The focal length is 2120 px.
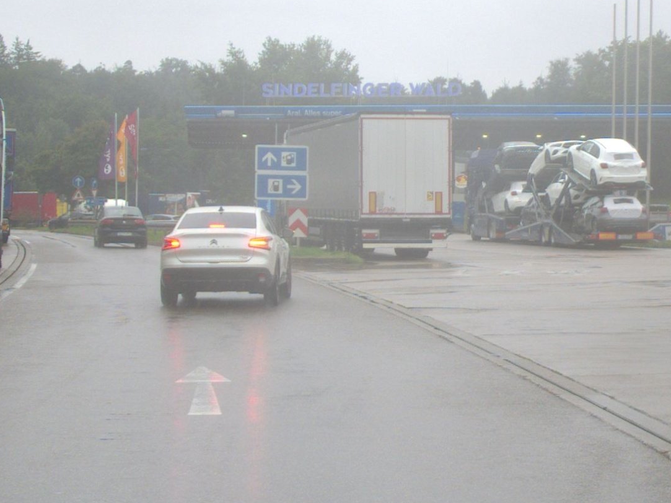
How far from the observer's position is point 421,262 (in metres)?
57.3

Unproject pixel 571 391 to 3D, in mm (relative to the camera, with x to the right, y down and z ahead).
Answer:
(1944, 1149, 17425)

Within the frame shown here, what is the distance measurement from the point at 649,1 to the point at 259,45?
40387 millimetres

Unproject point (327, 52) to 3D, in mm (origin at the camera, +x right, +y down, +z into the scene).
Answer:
(-226, -5567, 59792)

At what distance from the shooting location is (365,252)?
5421 centimetres

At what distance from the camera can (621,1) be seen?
19.9 meters

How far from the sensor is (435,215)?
57367 millimetres

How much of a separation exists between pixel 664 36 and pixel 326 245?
3670cm

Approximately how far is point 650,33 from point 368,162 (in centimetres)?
3743

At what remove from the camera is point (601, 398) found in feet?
54.6

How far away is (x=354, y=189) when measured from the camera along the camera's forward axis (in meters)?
57.3

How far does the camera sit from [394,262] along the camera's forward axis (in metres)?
57.4

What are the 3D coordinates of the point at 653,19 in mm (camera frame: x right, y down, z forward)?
(3006, -2180, 20023)

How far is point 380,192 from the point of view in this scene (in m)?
57.0

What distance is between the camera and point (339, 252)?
5397 centimetres
